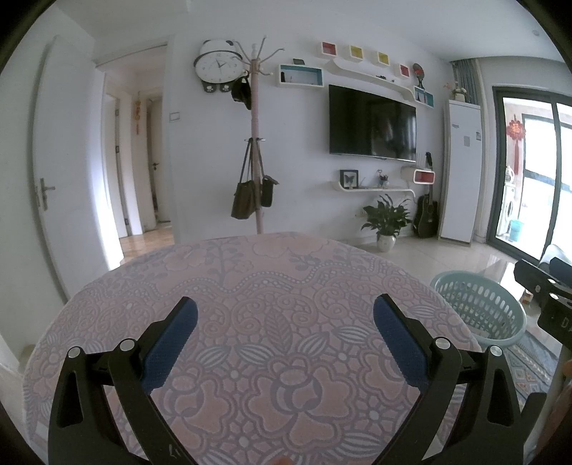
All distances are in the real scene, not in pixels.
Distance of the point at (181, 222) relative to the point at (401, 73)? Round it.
2.6 meters.
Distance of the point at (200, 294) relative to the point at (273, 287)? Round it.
0.1 meters.
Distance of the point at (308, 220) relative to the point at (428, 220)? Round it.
1.5 meters.
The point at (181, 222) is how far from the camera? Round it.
1.6 meters.
